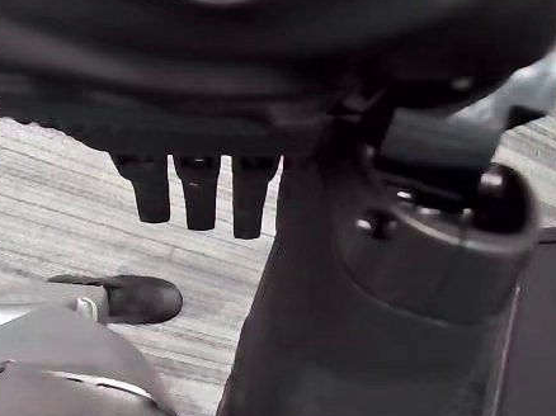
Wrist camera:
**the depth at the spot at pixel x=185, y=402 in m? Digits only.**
0.58

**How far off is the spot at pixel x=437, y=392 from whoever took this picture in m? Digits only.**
0.07

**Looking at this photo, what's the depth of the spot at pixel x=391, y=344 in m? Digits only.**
0.06

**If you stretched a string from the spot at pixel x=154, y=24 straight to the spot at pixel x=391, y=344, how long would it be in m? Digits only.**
0.06

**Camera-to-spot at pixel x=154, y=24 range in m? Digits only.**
0.04

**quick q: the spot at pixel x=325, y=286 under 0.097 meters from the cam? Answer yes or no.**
yes

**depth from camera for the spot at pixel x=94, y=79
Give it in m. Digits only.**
0.05

